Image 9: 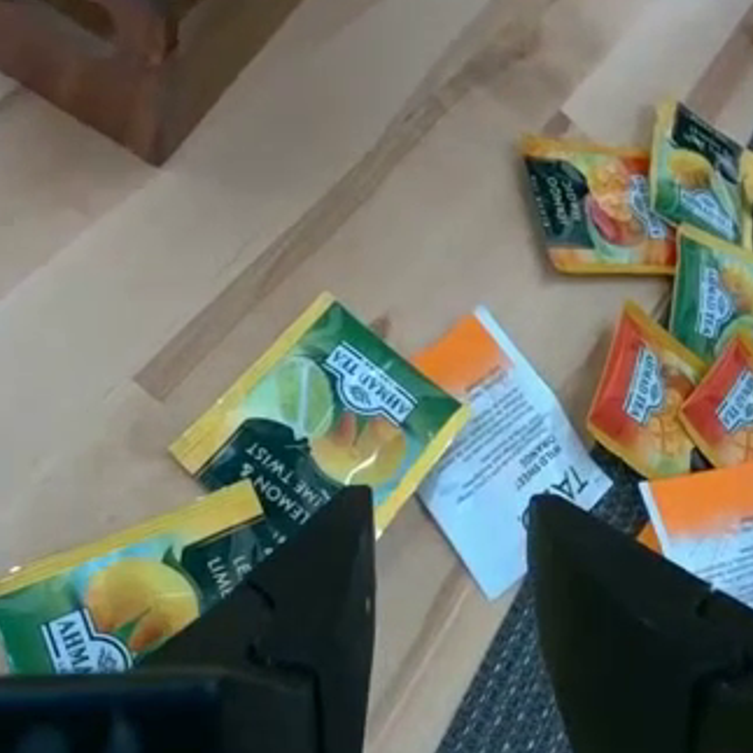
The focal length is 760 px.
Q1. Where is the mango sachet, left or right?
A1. right

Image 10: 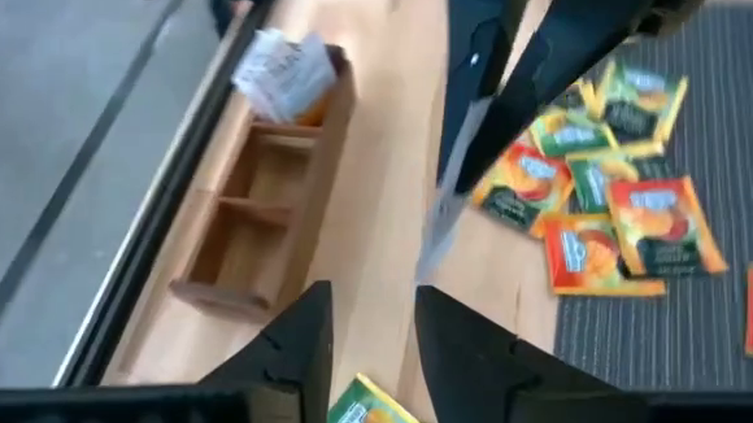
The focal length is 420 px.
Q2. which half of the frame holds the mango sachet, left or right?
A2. right

